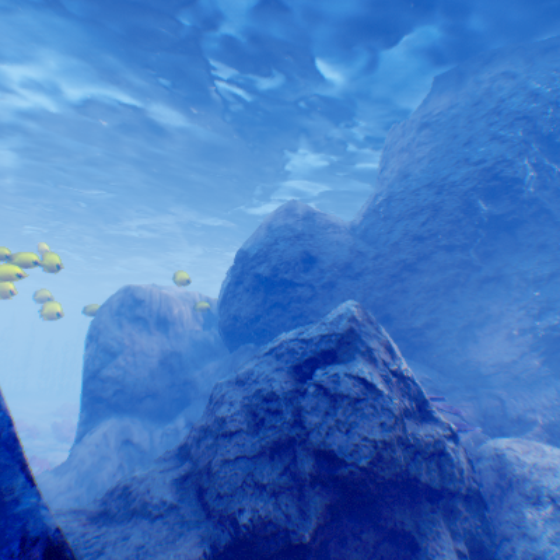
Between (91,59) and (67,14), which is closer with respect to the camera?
(67,14)

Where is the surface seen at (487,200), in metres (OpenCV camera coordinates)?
(4.88, -1.96, 11.02)

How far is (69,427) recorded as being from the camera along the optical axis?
24422 millimetres

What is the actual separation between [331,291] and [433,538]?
6.05 meters

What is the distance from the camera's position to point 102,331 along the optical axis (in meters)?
12.6

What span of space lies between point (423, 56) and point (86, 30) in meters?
9.44

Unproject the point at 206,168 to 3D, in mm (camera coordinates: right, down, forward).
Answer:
(-3431, -5205, 19962)

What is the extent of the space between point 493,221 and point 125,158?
1490 cm

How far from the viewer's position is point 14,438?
11.6ft

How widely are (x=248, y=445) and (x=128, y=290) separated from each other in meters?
8.69

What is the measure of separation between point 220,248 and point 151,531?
98.6ft

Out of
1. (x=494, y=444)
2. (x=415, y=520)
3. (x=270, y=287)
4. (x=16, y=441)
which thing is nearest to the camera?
(x=16, y=441)

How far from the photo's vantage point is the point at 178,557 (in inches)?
194

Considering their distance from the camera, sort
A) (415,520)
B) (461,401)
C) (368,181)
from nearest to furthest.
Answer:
(415,520), (461,401), (368,181)

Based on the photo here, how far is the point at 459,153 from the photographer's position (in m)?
11.1

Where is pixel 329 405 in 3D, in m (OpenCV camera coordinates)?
(0.54, 1.40, 5.53)

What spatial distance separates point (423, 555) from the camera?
18.3ft

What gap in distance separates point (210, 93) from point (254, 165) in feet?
19.1

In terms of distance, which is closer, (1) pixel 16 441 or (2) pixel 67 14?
(1) pixel 16 441

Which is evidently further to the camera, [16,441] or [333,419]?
[333,419]

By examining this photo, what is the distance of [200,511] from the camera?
547 cm

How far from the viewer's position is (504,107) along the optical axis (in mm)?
11019

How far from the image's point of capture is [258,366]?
21.8 ft
